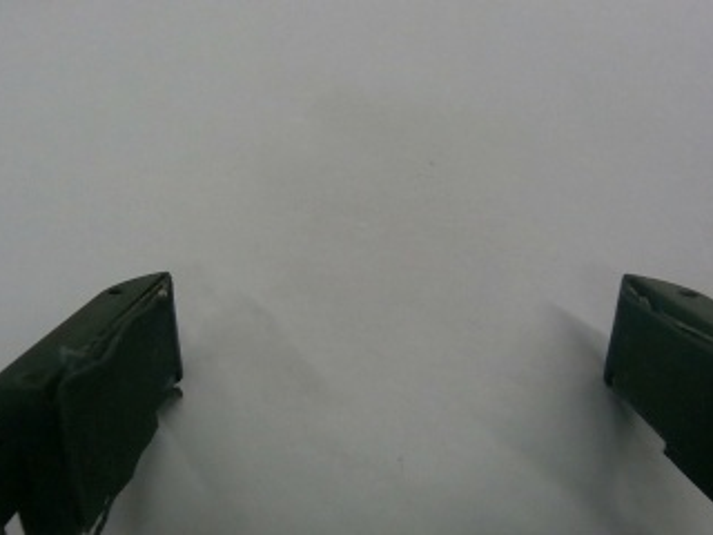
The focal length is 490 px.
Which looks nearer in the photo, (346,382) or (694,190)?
(346,382)

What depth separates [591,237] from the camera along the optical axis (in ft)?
0.388

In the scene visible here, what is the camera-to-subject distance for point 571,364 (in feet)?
0.340

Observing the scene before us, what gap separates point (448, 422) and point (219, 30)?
133 millimetres

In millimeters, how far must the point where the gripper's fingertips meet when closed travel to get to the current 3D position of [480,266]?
22

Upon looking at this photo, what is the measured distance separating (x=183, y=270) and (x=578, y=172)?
0.103m

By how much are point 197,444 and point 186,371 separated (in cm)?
1.5

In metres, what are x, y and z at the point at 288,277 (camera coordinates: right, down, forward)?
(-0.016, 0.002, 0.111)

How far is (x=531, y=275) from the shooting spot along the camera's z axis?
0.371 ft

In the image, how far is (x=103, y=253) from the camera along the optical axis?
0.373ft

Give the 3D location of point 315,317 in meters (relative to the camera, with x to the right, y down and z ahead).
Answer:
(-0.009, 0.011, 0.107)

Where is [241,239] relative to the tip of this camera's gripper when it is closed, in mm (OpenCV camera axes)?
(-35, -13, 4)

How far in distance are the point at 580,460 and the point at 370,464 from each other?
0.041 meters

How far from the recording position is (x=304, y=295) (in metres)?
0.110

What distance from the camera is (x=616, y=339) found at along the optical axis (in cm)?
8.7

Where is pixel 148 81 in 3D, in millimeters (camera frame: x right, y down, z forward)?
(-61, -54, 140)

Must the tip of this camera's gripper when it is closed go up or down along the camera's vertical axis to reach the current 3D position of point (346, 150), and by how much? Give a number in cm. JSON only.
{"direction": "up", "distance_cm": 3.8}

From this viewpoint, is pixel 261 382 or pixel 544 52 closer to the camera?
pixel 261 382

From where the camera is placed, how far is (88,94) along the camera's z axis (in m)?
0.137

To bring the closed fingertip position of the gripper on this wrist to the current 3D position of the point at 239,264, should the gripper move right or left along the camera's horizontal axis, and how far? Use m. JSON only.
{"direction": "left", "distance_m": 0.035}

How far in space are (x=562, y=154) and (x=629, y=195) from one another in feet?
0.064

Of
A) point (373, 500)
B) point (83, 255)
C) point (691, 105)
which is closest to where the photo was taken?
point (373, 500)

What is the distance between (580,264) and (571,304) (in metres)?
0.011

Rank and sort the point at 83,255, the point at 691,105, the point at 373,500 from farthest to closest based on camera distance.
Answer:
the point at 691,105, the point at 83,255, the point at 373,500

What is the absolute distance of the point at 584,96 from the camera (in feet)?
0.460

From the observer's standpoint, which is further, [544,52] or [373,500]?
[544,52]

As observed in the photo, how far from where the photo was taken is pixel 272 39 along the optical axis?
5.86 inches
